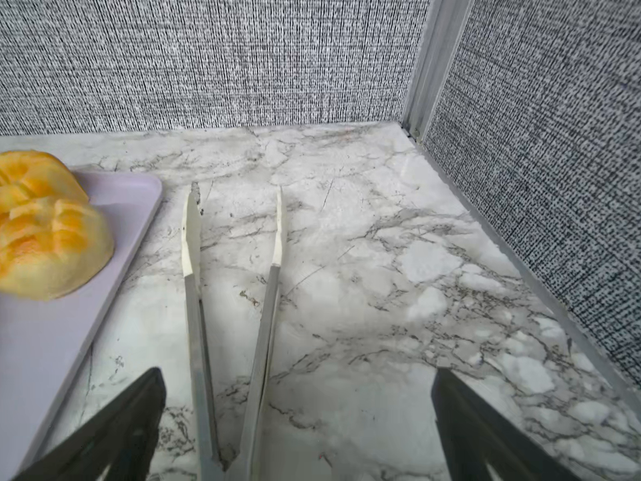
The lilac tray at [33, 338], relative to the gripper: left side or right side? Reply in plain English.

Looks like left.

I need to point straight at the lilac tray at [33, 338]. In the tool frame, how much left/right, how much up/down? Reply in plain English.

It's 0.179 m to the left and 0.055 m down in the gripper's frame.

